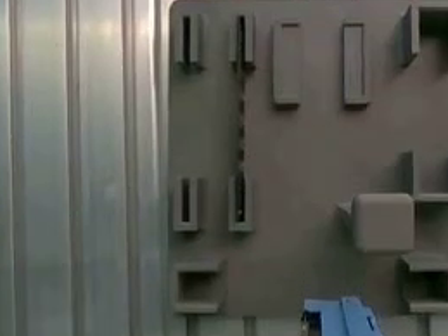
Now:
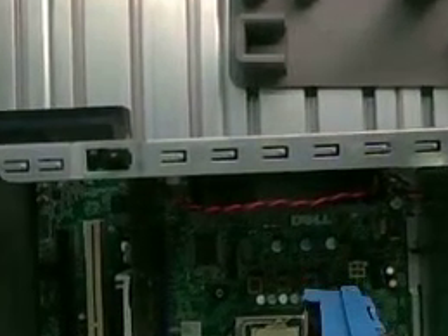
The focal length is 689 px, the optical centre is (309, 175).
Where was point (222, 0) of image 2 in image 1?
[161, 227]
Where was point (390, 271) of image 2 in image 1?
out of view
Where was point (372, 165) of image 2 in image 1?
out of view
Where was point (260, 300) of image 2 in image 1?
out of view
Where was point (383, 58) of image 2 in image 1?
[320, 288]
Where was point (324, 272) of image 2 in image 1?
out of view
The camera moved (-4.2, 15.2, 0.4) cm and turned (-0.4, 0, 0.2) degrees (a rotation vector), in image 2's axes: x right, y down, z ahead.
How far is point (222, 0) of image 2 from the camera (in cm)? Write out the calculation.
Match in image 1: (161, 227)
Lens distortion: small
With the camera's turn undone = (161, 227) rotated by (0.4, 0, -0.2) degrees = (161, 223)
Parallax in y = 223 - 0 = 223 px
Pixels from centre = 223 - 175 = 48 px
Depth = (focal length * move down - pixels from centre * move ahead) / parallax = (689 * 15.2 - 48 * 0.4) / 223 = (10472.8 - 19.2) / 223 = 10453.6 / 223 = 46.9 cm
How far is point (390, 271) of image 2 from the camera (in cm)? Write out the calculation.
Match in image 1: out of view, so can't triangulate
Depth: about 44.0 cm
